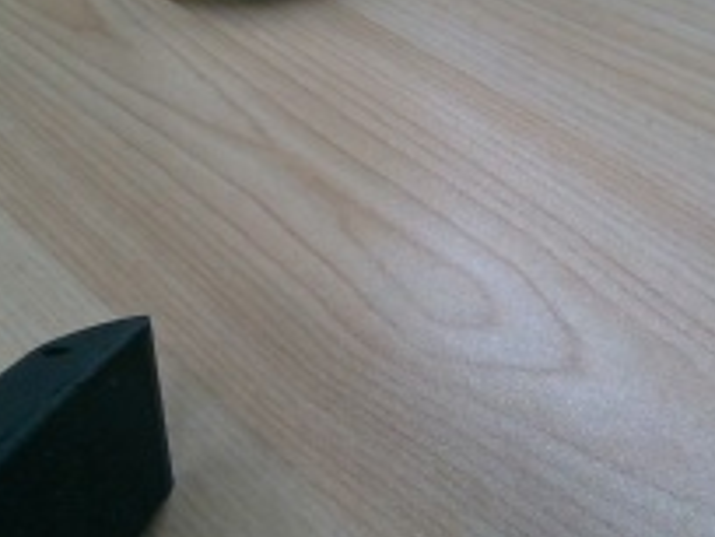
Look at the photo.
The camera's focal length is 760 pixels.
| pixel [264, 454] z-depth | 7.3 cm |
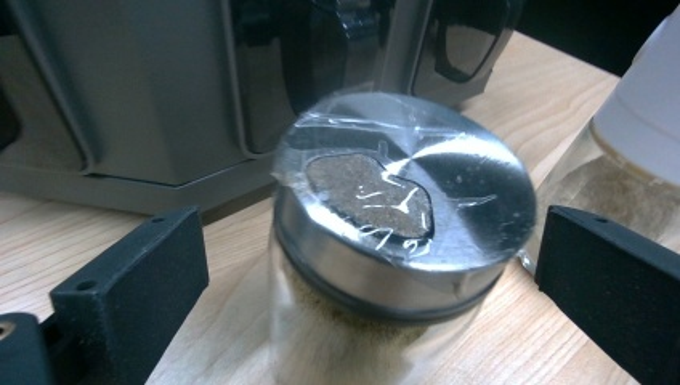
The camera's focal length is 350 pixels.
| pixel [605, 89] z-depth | 33.0 cm |
